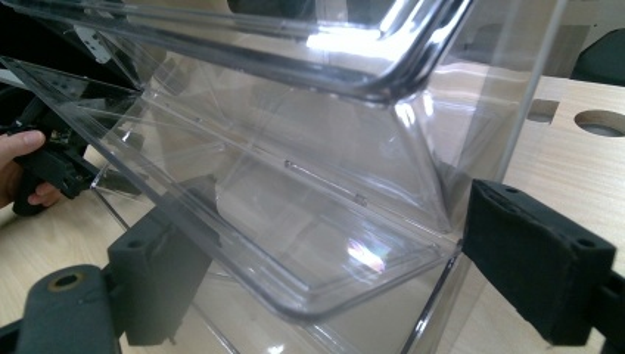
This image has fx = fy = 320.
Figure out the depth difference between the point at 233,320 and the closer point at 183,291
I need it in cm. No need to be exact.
It's 16 centimeters farther away.
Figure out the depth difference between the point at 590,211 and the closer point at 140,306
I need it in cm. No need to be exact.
It's 19 centimeters farther away.
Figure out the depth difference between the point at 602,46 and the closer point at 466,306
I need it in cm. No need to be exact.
It's 68 centimeters farther away.
